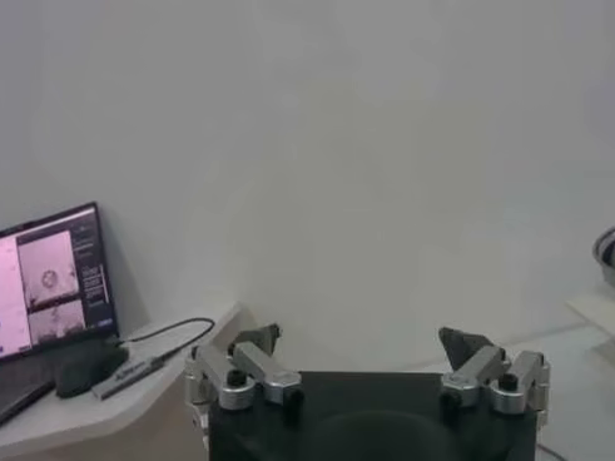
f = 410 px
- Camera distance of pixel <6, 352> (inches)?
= 32.7
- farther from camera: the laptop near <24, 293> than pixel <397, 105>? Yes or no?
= Yes
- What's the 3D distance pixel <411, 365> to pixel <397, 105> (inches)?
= 17.7
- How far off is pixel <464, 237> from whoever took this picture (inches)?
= 26.3
